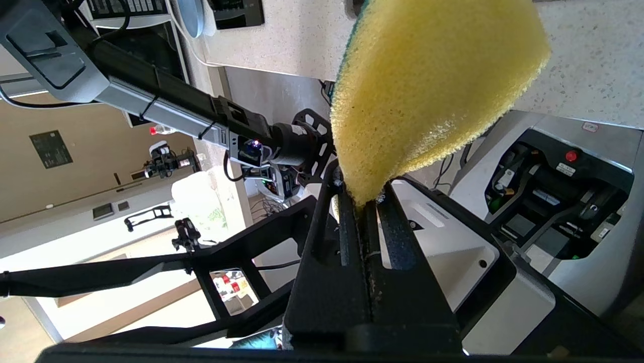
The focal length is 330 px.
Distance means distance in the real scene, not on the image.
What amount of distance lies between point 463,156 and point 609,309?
600 mm

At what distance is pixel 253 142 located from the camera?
1.827 ft

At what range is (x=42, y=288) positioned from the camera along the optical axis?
0.22 metres

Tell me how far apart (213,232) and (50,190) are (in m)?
2.10

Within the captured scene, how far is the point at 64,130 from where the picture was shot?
2.79 metres

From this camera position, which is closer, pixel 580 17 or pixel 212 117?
pixel 580 17

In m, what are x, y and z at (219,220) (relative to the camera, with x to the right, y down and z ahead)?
(-0.561, 0.207, 1.767)

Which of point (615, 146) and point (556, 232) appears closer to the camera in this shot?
point (615, 146)

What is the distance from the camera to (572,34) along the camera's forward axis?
0.29 meters

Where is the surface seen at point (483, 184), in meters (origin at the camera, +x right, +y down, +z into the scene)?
(0.550, 0.007, 1.117)

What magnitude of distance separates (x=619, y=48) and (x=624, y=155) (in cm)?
68.8

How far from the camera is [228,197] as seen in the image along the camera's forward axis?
5.098ft

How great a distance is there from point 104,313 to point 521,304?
431.0cm

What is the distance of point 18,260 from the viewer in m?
2.63

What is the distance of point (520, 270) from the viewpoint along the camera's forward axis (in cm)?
41.9

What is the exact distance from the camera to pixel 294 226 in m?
0.35

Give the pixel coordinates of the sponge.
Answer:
[427, 91]
